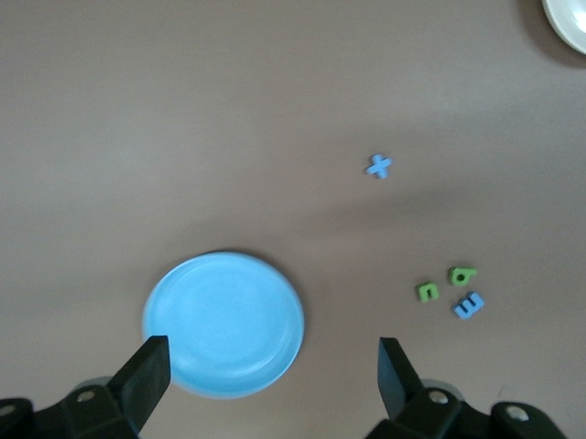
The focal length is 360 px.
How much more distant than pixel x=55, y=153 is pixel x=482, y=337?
approximately 7.9 cm
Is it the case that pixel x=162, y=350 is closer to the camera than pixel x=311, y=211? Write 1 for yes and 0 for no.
1
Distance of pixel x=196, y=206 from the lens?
approximately 44.1 cm
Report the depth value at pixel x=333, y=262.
approximately 46.5 cm
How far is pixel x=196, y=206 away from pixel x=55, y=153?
approximately 17.6 cm
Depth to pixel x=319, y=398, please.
approximately 50.6 cm
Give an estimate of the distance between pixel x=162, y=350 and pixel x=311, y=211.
approximately 32.3 cm
